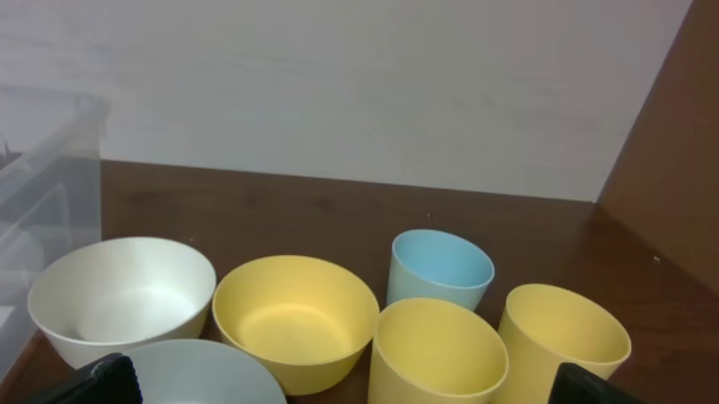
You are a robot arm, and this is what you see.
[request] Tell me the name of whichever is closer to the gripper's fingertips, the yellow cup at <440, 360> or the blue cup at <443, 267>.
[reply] the yellow cup
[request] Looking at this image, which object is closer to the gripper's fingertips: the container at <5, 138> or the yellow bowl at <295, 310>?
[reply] the yellow bowl
